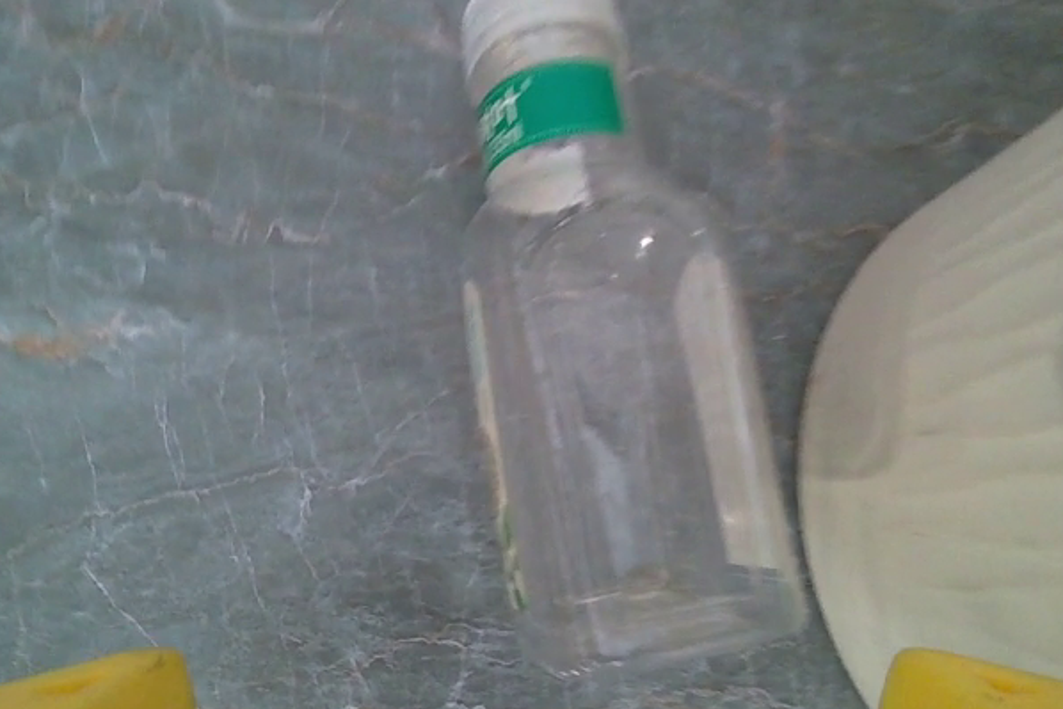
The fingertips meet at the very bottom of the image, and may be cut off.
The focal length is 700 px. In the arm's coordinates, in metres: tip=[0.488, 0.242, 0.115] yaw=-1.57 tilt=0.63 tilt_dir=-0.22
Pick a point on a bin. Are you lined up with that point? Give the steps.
Bin: at (973, 480)
Spot straight below the gripper: (480, 609)
Offset right in the picture ~ 0.086 m
Offset up in the picture ~ 0.030 m
Picture right, in the arm's axes = (cos(yaw), sin(yaw)) = (cos(-1.57), sin(-1.57)) = (0.001, -1.000)
Picture up, in the arm's axes = (-sin(yaw), cos(yaw)) = (1.000, 0.001)
Move = offset right * picture right + offset up * picture up = 0.086 * (0.001, -1.000) + 0.030 * (1.000, 0.001) = (0.030, -0.086) m
Target = tip + move = (0.488, 0.242) + (0.030, -0.086) = (0.518, 0.156) m
Length of the move = sqrt(0.030**2 + (-0.086)**2) = 0.091 m
Lined up (within 0.02 m)? 0.091 >= 0.02, so no
